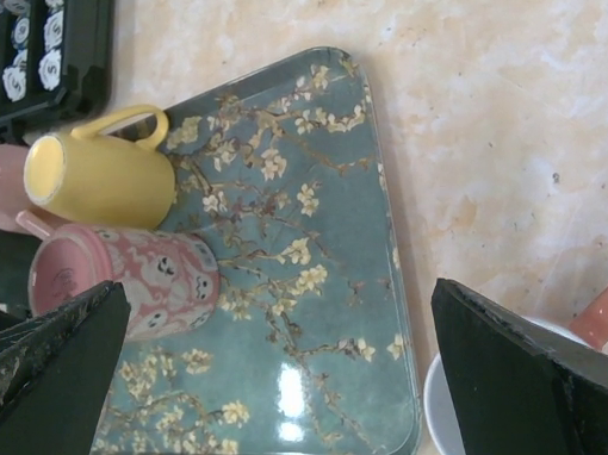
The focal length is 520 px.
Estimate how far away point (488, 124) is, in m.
0.33
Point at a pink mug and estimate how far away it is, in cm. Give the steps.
Position in the image: (163, 267)
Opposite edges: (31, 268), (217, 296)
Size in the image = √((217 - 31)² + (296 - 268)²) = 188 px
Real size ≈ 13.9 cm
Distance = focal length × real size / size in the image = 520 × 13.9 / 188 = 38.4 cm
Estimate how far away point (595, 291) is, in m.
0.29
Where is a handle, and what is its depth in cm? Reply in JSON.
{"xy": [86, 131], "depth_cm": 40.2}
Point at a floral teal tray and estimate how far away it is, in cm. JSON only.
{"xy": [272, 393], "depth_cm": 39.2}
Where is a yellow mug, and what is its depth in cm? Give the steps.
Position in the image: (100, 178)
Opposite edges: (25, 167), (172, 167)
Size in the image = 172 - 25 = 147 px
Real size ≈ 11.7 cm
Distance = focal length × real size / size in the image = 520 × 11.7 / 147 = 41.4 cm
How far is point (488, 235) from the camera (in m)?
0.33
